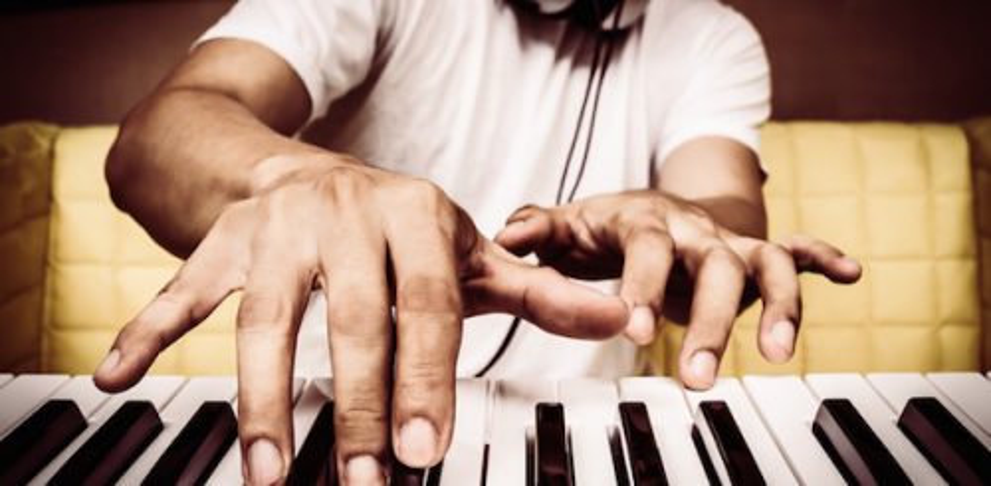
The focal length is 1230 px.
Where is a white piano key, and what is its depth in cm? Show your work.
Location: (82, 395)
Endpoints: (52, 393), (108, 399)
Span in pixels = √((108 - 52)² + (399 - 393)²) = 56 px
True span ≈ 2.3 cm
Depth = focal length · true span / span in pixels = 1230 · 2.3 / 56 = 50.5 cm
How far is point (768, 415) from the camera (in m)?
0.49
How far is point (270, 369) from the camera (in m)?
0.43
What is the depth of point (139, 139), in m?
0.61
